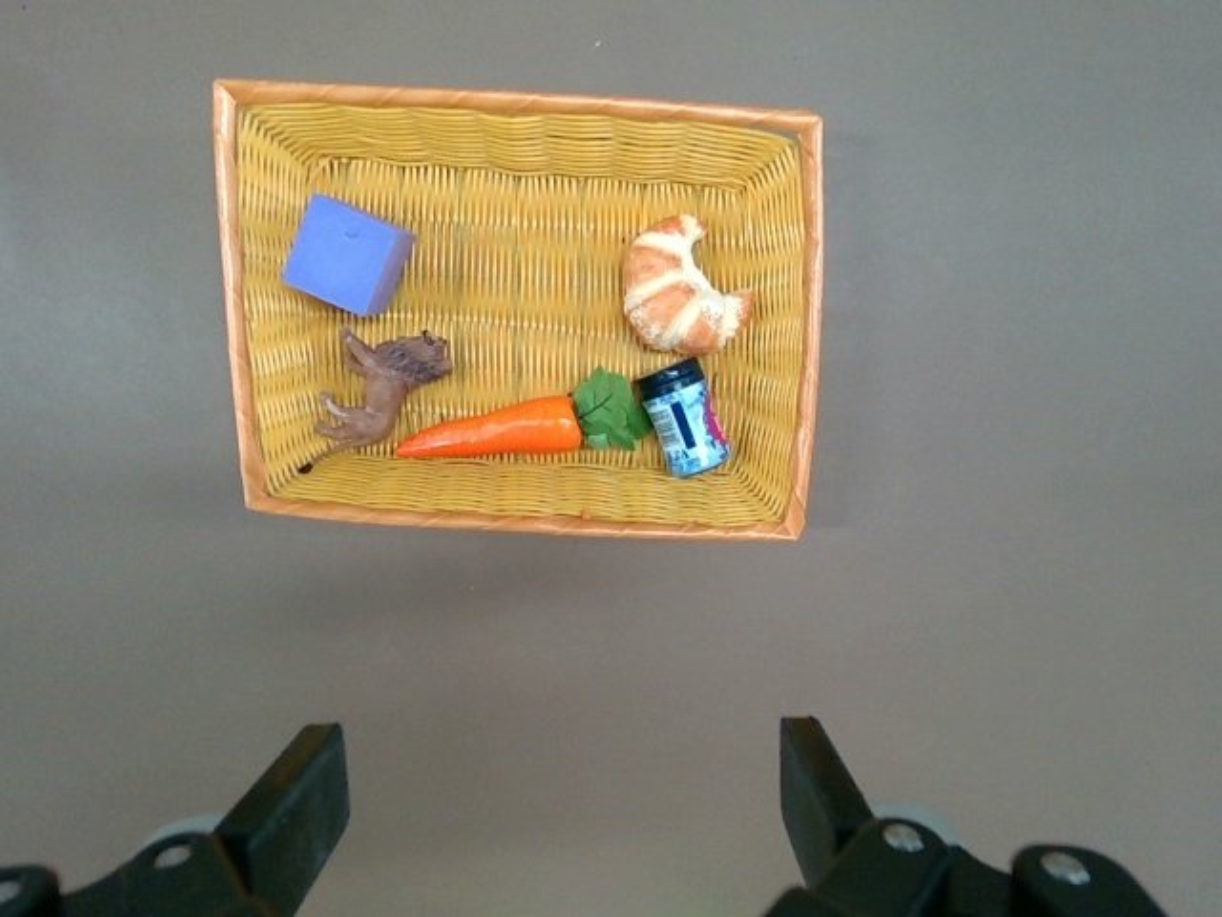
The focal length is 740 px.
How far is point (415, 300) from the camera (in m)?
0.547
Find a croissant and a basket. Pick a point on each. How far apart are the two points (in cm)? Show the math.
Croissant: at (676, 314), depth ≈ 51.0 cm
Basket: at (524, 191), depth ≈ 53.7 cm
Gap in the image plane ≈ 14.4 cm
Depth gap = 53.7 - 51.0 = 2.7 cm
Distance = √(gap in the image plane² + depth gap²) = √(14.4² + 2.7²) = 14.7 cm
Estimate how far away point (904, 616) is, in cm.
59.2
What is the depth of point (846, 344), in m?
0.559
